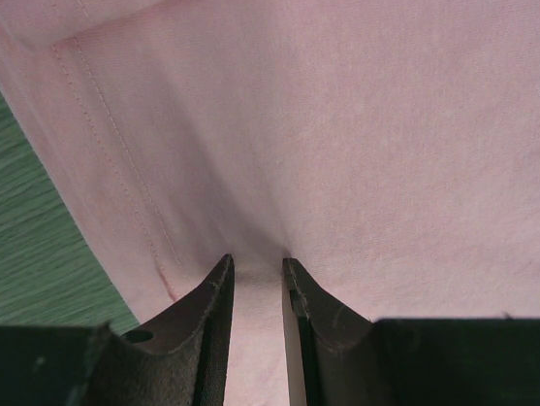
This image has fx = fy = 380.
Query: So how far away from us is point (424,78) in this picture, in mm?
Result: 123
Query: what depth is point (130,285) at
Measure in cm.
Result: 15.4
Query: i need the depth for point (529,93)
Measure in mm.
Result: 128
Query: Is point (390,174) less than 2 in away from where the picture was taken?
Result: no
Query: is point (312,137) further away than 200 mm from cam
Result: no
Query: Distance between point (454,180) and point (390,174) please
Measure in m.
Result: 0.025
